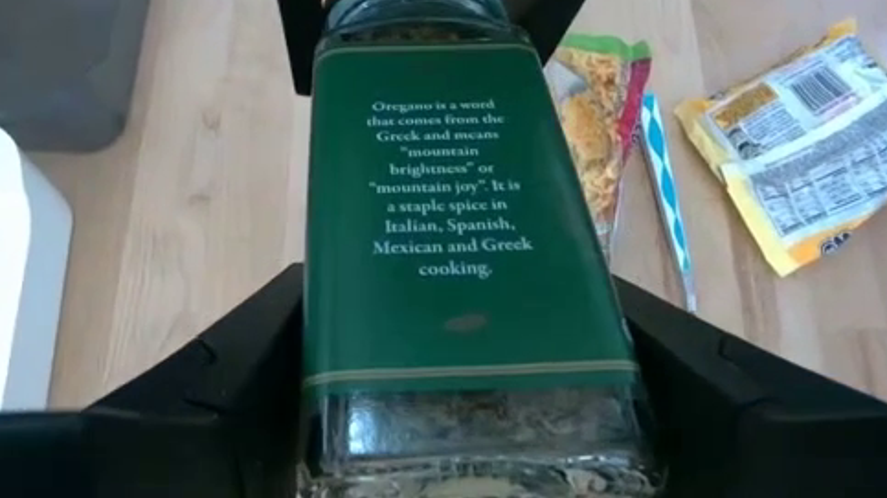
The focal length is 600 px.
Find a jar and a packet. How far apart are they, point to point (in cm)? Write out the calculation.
Jar: pixel (474, 390), depth ≈ 7.0 cm
Packet: pixel (818, 144), depth ≈ 35.9 cm
Offset in the image plane ≈ 26.0 cm
Depth offset = 35.9 − 7.0 = 28.9 cm
Distance = √(offset in the image plane² + depth offset²) = √(26.0² + 28.9²) = 38.9 cm
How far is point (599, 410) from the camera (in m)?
0.069
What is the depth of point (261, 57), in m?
0.397
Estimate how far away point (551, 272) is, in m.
0.079
